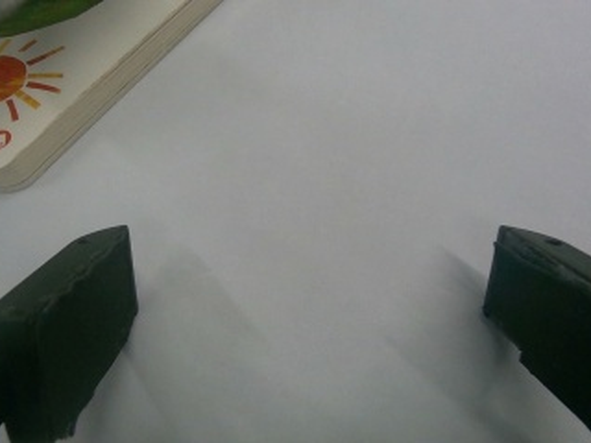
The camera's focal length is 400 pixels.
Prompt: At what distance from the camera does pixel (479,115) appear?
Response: 0.157 m, roughly.

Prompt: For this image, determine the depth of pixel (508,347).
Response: Around 0.118 m.

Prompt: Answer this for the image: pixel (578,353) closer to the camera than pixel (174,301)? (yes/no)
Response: Yes

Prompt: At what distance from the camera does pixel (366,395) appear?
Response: 0.110 m.

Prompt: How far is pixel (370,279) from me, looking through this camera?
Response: The camera is 0.126 m from pixel (370,279).

